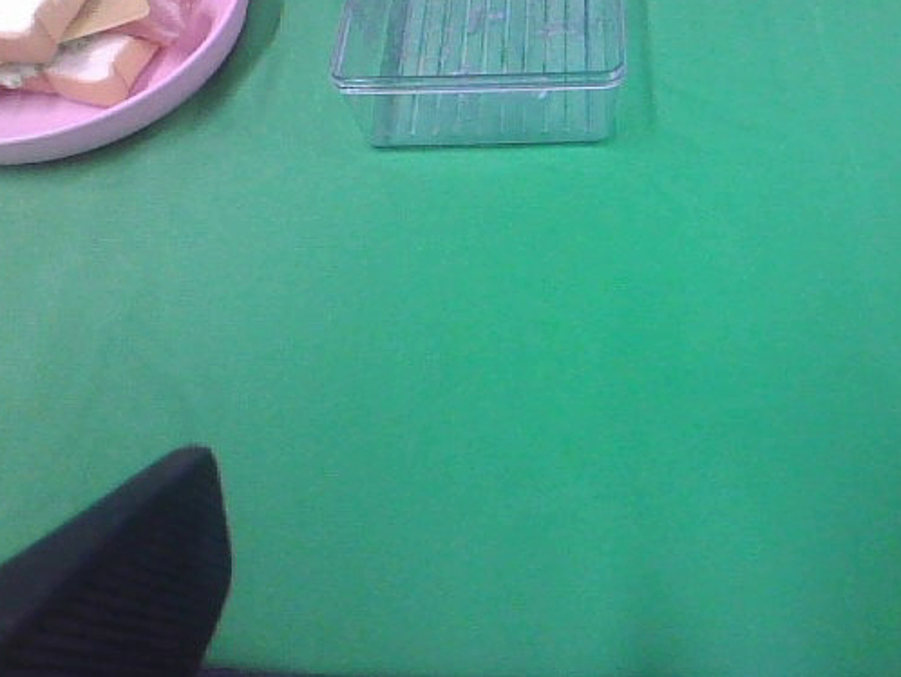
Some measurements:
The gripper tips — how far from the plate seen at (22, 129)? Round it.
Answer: Roughly 43 centimetres
